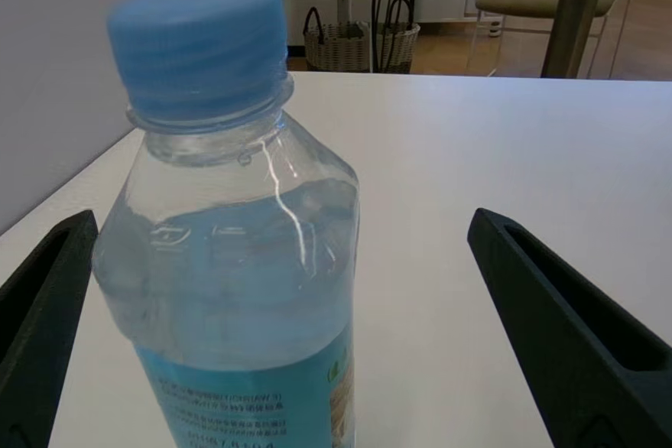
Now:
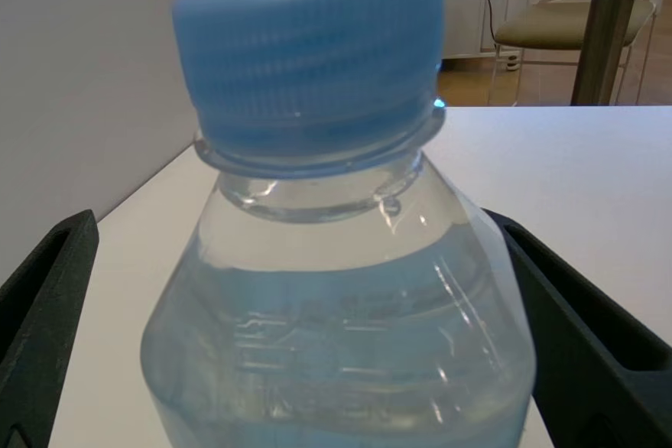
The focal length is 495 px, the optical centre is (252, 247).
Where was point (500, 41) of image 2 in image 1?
[481, 7]
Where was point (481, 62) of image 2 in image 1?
[464, 27]
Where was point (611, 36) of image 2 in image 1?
[583, 6]
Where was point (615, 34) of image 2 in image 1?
[587, 5]
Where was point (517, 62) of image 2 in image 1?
[499, 28]
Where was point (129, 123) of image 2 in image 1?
[103, 83]
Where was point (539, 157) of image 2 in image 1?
[481, 125]
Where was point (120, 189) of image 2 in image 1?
[95, 146]
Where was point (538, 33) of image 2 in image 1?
out of view
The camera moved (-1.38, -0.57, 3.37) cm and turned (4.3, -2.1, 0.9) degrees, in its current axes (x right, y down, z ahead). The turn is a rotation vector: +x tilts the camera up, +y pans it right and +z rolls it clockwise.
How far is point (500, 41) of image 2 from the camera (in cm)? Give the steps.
In image 1: (481, 7)
Lens distortion: small
With the camera's turn undone = (481, 7) rotated by (-4.3, 2.1, -0.9) degrees = (492, 44)
Shift in x = 492 - 500 = -8 px, too small to triangulate
Depth by eye ~ 195.8 cm
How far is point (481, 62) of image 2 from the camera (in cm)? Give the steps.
In image 1: (464, 27)
Lens distortion: small
With the camera's turn undone = (464, 27) rotated by (-4.3, 2.1, -0.9) degrees = (476, 64)
Shift in x = 476 - 481 = -5 px, too small to triangulate
Depth by eye ~ 243.8 cm
